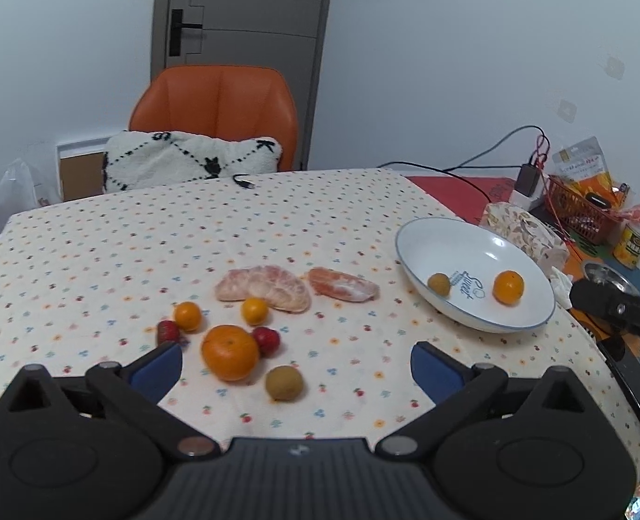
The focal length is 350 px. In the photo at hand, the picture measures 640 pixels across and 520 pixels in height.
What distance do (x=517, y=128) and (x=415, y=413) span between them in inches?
37.20

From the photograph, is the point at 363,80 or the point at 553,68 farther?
the point at 363,80

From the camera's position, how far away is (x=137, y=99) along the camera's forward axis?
1.34 m

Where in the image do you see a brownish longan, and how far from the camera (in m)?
(284, 383), 0.231 m

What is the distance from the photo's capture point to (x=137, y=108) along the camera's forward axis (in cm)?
79.2

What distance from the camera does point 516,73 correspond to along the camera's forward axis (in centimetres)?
79.9

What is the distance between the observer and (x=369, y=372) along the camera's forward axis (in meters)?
0.27

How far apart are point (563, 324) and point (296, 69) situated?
172.9 cm

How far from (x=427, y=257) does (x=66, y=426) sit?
405mm

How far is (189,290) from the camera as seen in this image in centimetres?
31.9

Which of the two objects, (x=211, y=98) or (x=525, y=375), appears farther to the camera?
(x=211, y=98)

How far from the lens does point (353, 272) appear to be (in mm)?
385

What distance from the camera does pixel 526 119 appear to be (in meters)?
0.82

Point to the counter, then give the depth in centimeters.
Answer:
(114, 249), 35.1 centimeters

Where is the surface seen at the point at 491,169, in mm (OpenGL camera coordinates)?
(541, 284, -973)

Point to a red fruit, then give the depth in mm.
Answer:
(266, 340), 262 mm

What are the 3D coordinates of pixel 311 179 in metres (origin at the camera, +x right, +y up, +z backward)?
(-0.013, 0.140, -0.594)

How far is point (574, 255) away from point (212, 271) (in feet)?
2.05

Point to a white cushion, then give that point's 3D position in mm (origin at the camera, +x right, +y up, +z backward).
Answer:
(189,161), at (-323, 248, -802)

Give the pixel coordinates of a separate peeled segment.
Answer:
(342, 284)

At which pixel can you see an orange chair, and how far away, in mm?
[217, 114], 905 mm

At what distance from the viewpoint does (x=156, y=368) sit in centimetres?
10.9

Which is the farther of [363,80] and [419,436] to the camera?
[363,80]
